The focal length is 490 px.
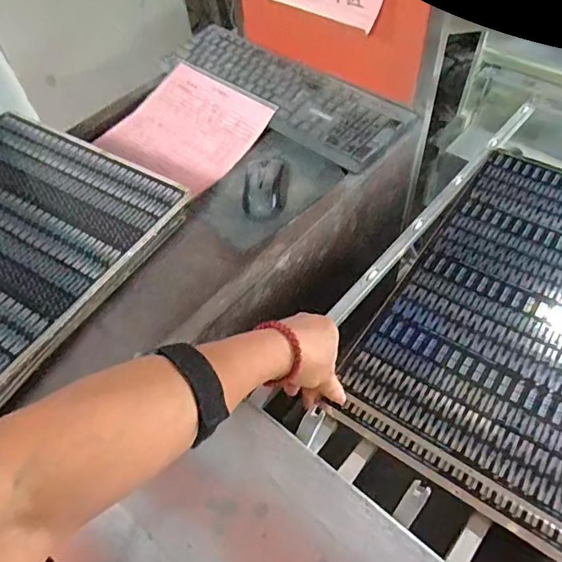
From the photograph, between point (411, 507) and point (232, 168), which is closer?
point (411, 507)

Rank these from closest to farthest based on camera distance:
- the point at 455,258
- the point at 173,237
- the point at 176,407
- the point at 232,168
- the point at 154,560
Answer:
the point at 176,407 < the point at 154,560 < the point at 455,258 < the point at 173,237 < the point at 232,168

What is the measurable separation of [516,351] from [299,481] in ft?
0.870

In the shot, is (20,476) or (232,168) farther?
(232,168)

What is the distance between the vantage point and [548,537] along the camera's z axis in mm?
395

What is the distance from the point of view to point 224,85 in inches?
30.94

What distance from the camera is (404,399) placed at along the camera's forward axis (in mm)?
474

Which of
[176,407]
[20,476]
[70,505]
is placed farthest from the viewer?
[176,407]

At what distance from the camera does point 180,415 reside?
0.985 feet

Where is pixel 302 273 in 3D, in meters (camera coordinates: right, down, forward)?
(0.029, -0.010, 0.654)

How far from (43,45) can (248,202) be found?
32.25 inches

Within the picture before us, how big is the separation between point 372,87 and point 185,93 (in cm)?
30.0

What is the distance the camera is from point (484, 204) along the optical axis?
0.631 m

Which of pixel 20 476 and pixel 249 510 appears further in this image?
pixel 249 510

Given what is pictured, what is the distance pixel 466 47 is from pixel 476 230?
44.1 cm

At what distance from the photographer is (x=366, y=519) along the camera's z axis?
36.2cm

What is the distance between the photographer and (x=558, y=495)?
411 mm

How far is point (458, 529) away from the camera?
16.38 inches

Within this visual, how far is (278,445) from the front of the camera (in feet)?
1.323

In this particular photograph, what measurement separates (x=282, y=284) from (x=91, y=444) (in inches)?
15.55

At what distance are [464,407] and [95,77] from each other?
3.929 feet

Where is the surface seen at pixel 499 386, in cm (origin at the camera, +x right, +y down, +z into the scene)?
(21.3, 10.3, 47.5)

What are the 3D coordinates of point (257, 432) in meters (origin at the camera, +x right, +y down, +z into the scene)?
(-0.020, 0.127, 0.410)
